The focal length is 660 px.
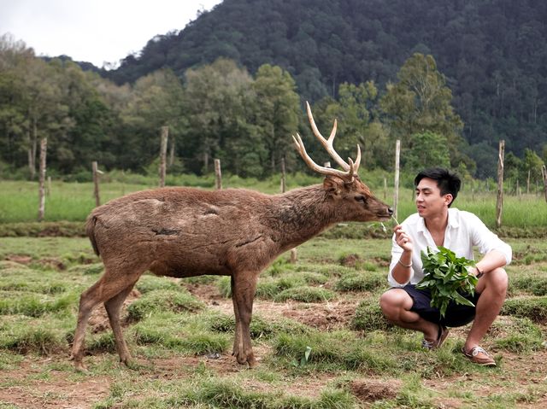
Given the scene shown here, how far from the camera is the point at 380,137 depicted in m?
45.2

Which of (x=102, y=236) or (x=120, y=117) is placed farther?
(x=120, y=117)

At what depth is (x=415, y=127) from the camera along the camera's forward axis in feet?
152

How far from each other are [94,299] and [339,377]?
2536 mm

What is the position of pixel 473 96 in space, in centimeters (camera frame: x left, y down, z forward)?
(-2112, -1144, 6925)

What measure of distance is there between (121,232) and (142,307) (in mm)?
2185

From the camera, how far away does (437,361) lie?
6.04 metres

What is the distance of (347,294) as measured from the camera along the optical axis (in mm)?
9453

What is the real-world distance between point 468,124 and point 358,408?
63509 millimetres

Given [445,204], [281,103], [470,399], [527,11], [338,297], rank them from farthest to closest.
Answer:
[527,11], [281,103], [338,297], [445,204], [470,399]

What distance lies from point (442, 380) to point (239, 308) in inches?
84.1

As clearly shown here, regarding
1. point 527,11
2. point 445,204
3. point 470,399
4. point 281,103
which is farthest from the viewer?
point 527,11

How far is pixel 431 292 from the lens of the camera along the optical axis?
6.34 meters

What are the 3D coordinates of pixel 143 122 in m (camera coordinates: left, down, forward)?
(10.72, -6.75, 54.06)

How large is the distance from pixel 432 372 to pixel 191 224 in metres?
2.74

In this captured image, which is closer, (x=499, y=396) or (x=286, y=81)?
(x=499, y=396)

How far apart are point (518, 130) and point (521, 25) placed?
19.1m

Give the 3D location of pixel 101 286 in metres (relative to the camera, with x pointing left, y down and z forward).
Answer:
(1.70, 0.81, 6.47)

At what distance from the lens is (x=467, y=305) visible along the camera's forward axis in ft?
20.3

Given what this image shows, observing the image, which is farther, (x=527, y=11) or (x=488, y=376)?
(x=527, y=11)

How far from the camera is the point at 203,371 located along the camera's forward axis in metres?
6.19

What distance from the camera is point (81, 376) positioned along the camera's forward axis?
6.06 meters

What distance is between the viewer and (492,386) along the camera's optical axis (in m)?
5.52
